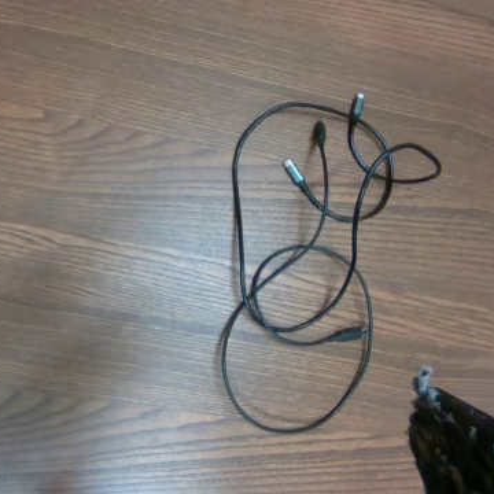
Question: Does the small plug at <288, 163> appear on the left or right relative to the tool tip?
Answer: right

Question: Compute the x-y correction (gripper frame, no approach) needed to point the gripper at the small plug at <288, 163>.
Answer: right 10.0cm and down 6.6cm

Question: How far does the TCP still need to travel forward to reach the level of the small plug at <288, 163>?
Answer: around 42.9cm

